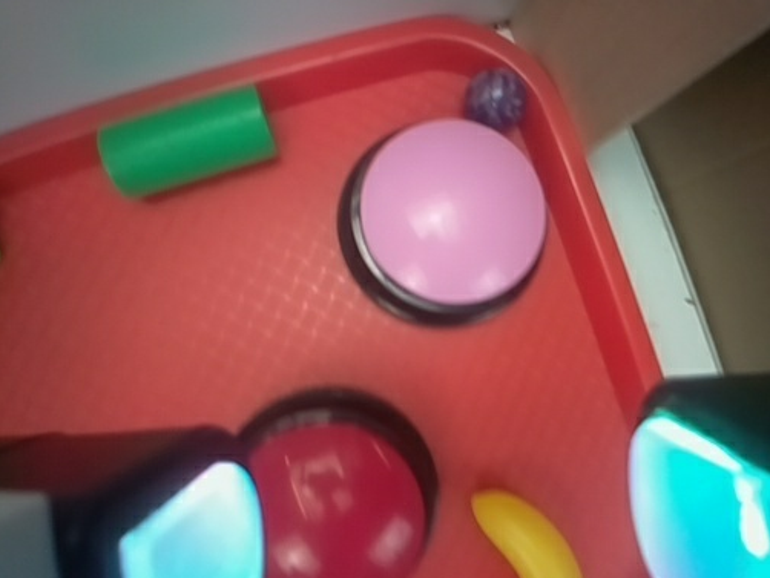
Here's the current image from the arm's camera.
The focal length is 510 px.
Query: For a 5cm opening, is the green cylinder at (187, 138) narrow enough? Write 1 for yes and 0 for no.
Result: 1
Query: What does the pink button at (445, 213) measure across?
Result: 7.2cm
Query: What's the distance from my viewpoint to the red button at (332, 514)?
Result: 16.2cm
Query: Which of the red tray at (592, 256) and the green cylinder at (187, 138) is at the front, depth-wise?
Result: the green cylinder
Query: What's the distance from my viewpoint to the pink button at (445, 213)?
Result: 18.4cm
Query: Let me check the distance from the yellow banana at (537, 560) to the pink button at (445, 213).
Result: 13.5cm
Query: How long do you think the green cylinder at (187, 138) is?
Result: 6.1cm
